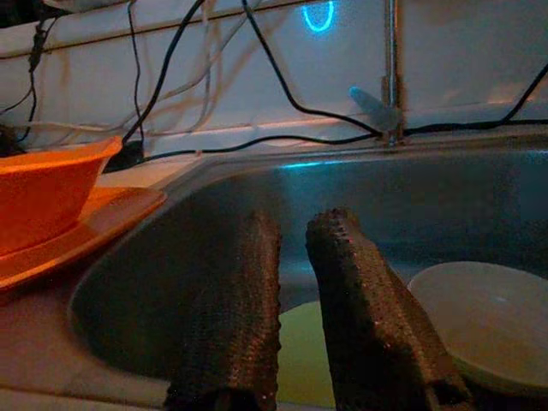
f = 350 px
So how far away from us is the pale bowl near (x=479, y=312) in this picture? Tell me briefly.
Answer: I'd say 34.4 cm.
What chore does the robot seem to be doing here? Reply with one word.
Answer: Dishwashing
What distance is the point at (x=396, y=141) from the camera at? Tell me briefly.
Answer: 44.9 cm from the camera.
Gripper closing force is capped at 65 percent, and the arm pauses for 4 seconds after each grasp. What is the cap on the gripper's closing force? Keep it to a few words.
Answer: 65 percent
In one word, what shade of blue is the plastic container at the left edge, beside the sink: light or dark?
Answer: Orange
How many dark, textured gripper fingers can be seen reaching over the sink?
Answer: Two gripper fingers.
